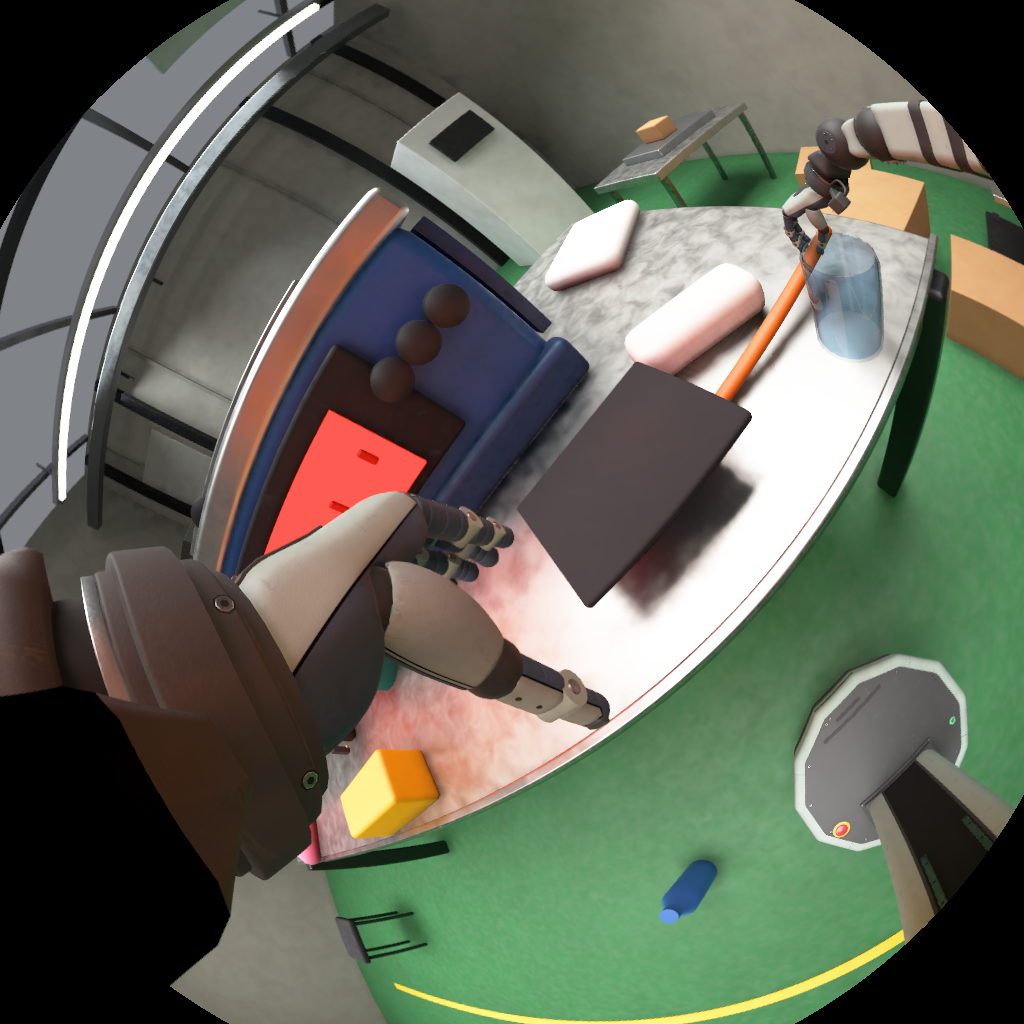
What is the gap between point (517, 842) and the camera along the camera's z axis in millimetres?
1126

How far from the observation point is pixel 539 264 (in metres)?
1.09

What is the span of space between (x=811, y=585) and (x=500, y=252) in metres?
5.25

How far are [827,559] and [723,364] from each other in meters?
0.87

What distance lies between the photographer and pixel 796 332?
0.35 m

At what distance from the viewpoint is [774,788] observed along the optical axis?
0.63m

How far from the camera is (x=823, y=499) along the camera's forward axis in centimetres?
28.1

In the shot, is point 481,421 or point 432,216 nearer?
point 481,421

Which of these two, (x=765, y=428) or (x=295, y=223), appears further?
(x=295, y=223)

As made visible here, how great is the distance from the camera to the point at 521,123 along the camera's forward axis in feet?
9.12

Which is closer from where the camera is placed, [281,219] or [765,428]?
[765,428]

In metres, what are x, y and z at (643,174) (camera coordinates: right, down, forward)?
(0.724, -1.858, 1.206)

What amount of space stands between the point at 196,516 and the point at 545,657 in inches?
56.44

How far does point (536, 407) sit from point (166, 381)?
6.04 metres

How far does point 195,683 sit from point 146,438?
684.3 centimetres

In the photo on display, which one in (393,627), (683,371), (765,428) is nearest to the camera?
(393,627)

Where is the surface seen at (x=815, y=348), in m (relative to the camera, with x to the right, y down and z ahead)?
(0.425, -0.229, 0.326)

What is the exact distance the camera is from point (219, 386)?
3.69 m

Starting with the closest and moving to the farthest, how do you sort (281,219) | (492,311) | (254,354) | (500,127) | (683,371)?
(683,371) < (492,311) < (254,354) < (500,127) < (281,219)

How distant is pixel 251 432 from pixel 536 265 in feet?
3.76

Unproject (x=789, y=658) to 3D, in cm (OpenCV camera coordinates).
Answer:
(87.0, 45.9, 79.7)

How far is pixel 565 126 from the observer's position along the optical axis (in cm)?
252.4

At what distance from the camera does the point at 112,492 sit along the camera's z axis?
3.31 metres
